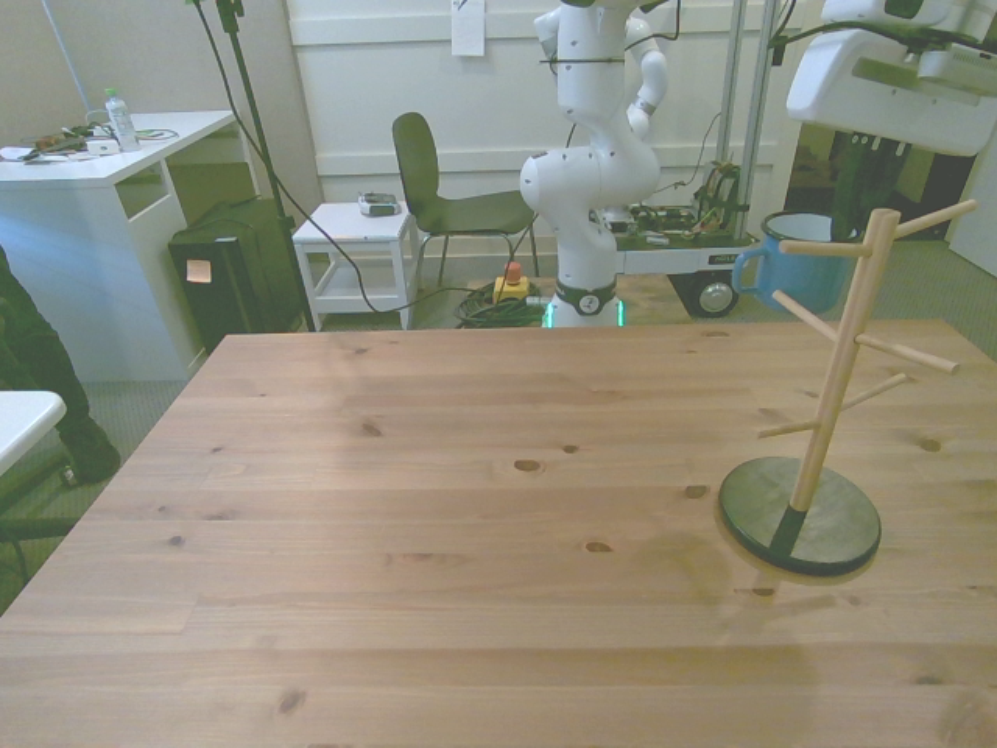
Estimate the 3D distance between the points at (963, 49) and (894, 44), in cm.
7.0
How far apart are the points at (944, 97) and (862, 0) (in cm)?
12.5
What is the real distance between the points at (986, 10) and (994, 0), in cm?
0.9
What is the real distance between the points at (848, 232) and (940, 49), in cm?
15.7
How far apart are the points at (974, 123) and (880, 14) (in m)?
0.158
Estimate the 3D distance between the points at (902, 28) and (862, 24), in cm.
3.0
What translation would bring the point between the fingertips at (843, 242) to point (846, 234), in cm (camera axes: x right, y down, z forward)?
-0.6, -0.4, -1.5
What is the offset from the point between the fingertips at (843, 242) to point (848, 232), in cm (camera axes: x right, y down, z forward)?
-0.5, -0.5, -1.6
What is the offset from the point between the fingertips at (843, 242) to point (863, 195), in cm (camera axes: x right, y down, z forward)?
0.2, -3.7, -2.9
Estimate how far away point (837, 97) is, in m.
0.508
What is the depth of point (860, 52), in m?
0.496
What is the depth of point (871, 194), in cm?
56.4
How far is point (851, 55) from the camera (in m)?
0.492
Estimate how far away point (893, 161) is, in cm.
55.2
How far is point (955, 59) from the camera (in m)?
0.504
